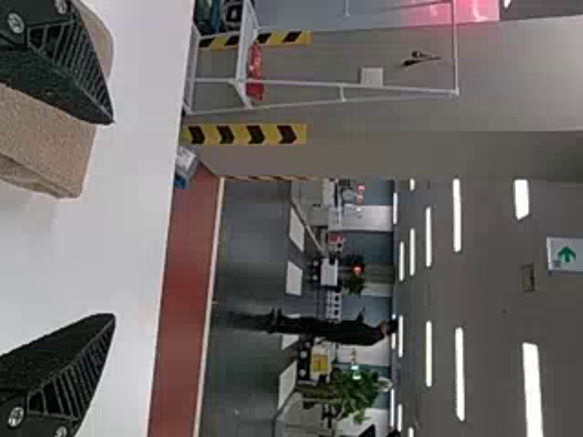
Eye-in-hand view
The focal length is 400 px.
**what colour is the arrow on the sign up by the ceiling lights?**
The arrow is green.

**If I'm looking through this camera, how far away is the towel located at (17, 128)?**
0.30 m

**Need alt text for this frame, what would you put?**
Sideways wrist-camera view of two black gripper fingers over a white surface, with a person standing in a large indoor workspace behind.

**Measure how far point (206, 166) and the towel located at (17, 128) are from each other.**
2.71 m

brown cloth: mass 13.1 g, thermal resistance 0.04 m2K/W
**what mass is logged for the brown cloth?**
The brown cloth's mass is logged as 13.1 g.

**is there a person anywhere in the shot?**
Yes, someone in dark clothes is standing in the background.

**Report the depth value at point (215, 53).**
2.50 m

